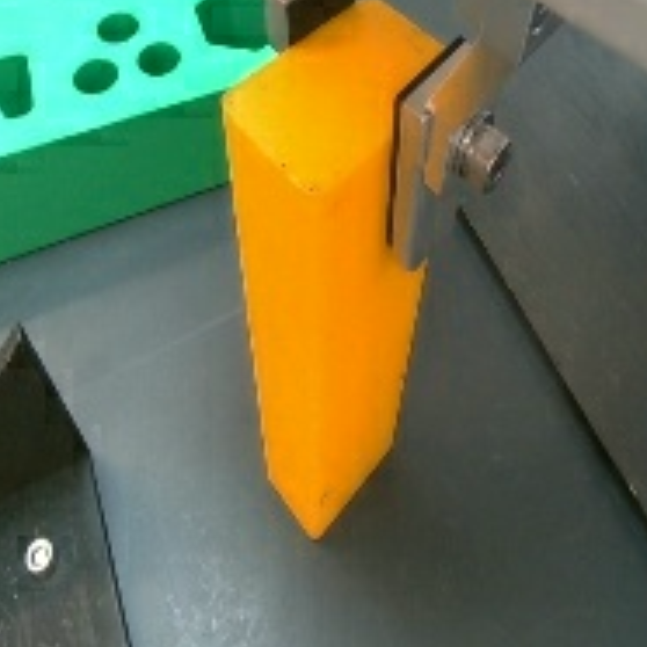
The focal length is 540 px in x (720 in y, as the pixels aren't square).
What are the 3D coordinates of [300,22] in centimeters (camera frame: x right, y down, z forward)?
(-0.6, -5.6, 13.1)

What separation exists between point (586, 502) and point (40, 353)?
255 mm

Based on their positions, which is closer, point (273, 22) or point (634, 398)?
point (273, 22)

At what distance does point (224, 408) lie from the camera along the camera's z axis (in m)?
0.25

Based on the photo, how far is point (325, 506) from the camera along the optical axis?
0.22 m

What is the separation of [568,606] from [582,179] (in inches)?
5.70

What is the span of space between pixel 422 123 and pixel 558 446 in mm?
180

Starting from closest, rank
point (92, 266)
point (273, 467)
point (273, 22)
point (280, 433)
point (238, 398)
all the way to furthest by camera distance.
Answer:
1. point (273, 22)
2. point (280, 433)
3. point (273, 467)
4. point (238, 398)
5. point (92, 266)

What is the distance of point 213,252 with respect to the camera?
28.9 centimetres

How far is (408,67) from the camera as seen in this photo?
0.13 metres

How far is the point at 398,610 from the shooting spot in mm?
218

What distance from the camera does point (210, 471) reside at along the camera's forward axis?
0.24 metres

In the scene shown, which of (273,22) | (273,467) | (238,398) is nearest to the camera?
(273,22)

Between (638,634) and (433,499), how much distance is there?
8.9cm

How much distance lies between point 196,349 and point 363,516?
0.10 meters

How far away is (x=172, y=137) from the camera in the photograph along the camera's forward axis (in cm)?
27.5

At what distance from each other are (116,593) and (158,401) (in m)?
0.06

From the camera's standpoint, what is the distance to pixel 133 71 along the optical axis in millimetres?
271

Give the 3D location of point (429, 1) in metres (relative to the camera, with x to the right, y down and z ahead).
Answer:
(0.065, -0.148, 0.323)

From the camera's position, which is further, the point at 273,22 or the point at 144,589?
the point at 144,589

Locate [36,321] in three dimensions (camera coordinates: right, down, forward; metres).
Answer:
(-0.139, -0.001, 0.267)

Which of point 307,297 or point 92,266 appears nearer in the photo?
point 307,297

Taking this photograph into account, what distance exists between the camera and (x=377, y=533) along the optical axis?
9.06 inches
